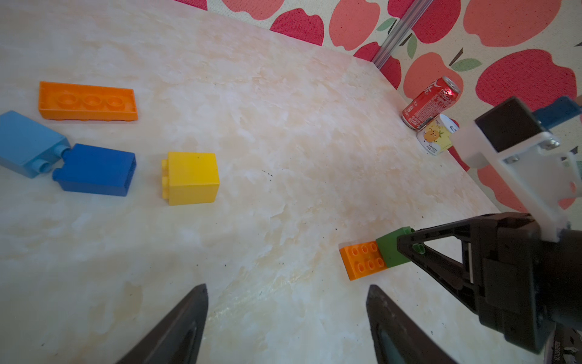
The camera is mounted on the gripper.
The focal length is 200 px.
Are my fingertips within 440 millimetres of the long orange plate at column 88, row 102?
Yes
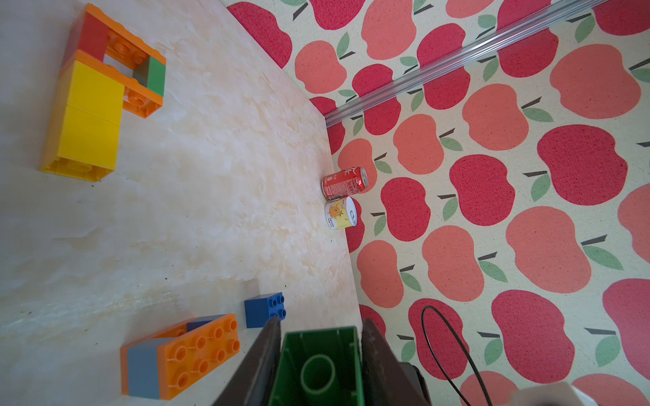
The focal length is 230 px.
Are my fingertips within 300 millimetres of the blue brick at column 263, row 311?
Yes
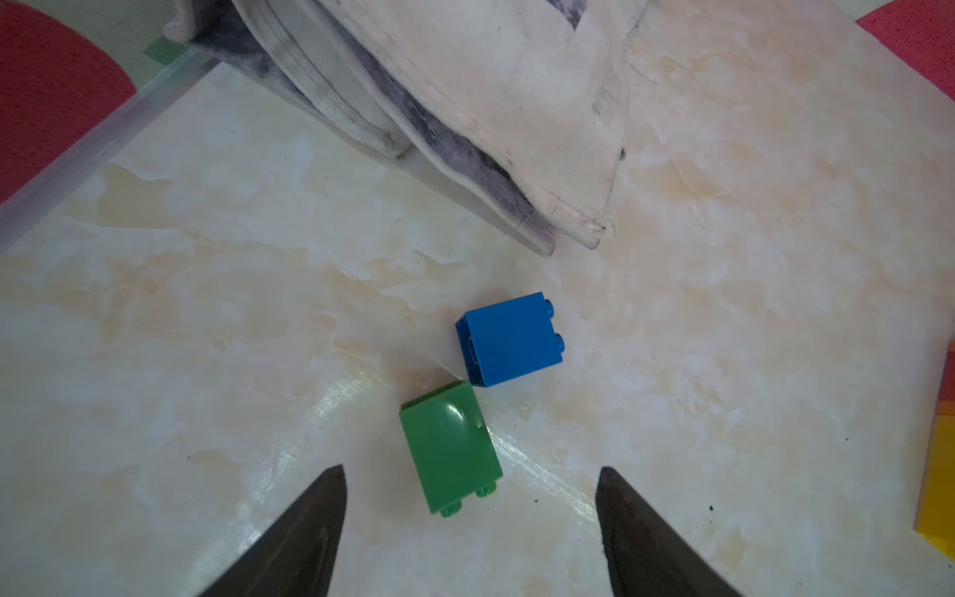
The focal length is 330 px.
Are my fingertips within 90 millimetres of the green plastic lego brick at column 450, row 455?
Yes
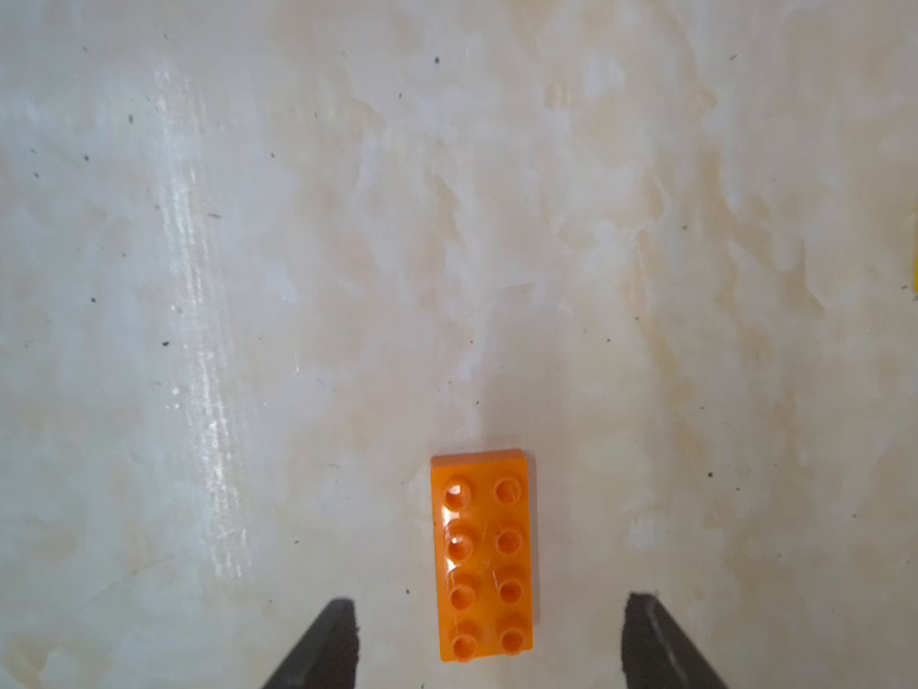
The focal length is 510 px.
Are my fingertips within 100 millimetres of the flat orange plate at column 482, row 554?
Yes
